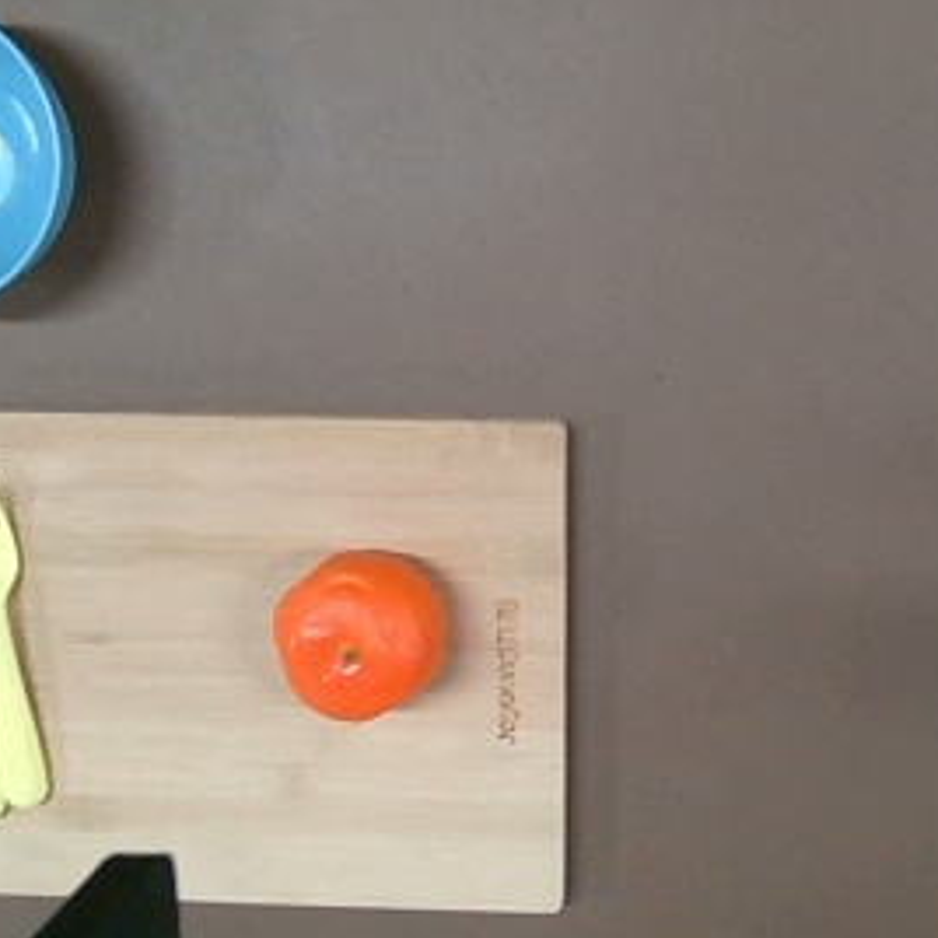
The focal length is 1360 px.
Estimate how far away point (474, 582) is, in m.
0.637
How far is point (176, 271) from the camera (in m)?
0.632
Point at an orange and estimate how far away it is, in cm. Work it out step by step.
Location: (362, 631)
Edge pixels: (301, 696), (424, 572)
Apparent span = sqrt((424 - 301)^2 + (696 - 572)^2) = 175 px
Real span ≈ 7.5 cm
Distance = focal length * real span / apparent span = 1360 * 7.5 / 175 = 58.3 cm
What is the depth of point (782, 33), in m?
0.614
